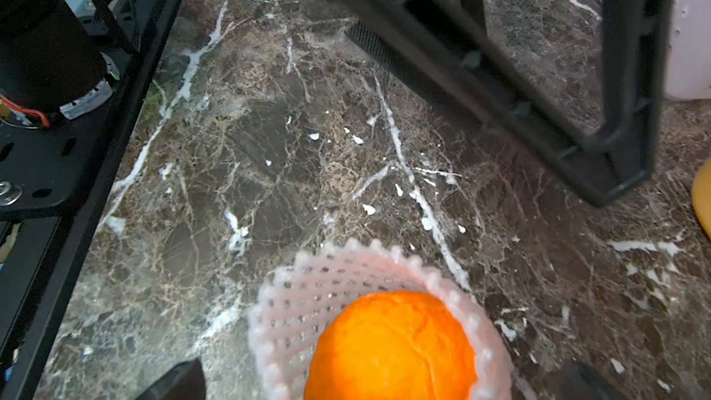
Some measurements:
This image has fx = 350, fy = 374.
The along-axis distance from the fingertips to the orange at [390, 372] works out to 9mm.
